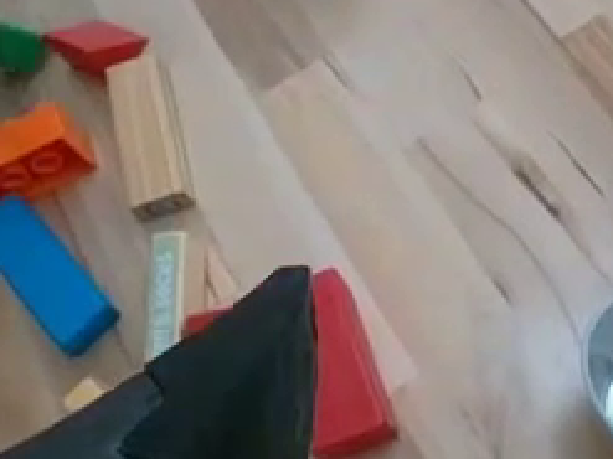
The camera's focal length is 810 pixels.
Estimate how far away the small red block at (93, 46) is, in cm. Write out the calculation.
Physical span ≈ 4.1 cm
Edges: (52, 32), (132, 59)
Span in pixels = √((132 - 52)² + (59 - 32)²) = 84 px
Depth = focal length · physical span / span in pixels = 810 · 4.1 / 84 = 39.5 cm
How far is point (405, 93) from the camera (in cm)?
36.6
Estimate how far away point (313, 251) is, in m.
0.34
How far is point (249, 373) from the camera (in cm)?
7.5
